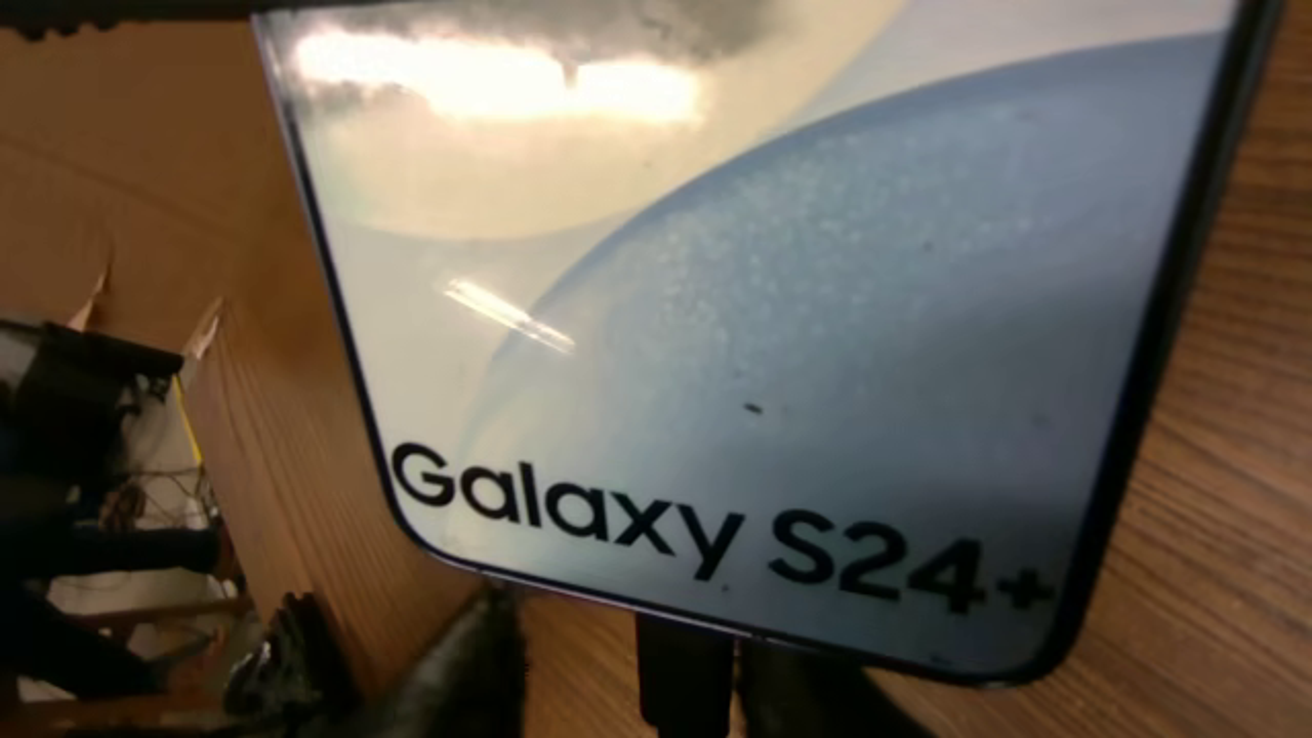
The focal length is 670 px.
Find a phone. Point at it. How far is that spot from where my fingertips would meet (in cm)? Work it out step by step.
Where the fingertips would meet: pixel (649, 611), depth ≈ 9.5 cm
Phone: pixel (759, 247), depth ≈ 5.4 cm
Ahead = object depth − fingertip depth = 5.4 − 9.5 = -4.1 cm
Right of the fingertips ≈ 0.9 cm
Down from the fingertips ≈ -4.5 cm
Straight-line distance = √(ahead² + right² + down²) = √((-4.1)² + 0.9² + (-4.5)²) = 6.2 cm
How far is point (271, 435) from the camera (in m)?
0.592
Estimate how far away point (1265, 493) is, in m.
0.200
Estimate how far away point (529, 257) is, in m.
0.061
